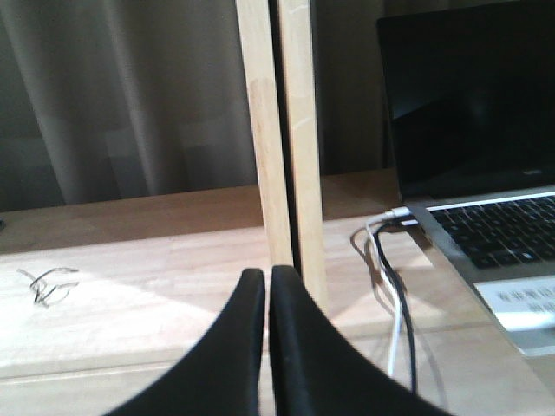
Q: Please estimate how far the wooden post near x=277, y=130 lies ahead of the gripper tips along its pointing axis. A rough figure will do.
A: It's 17 cm.
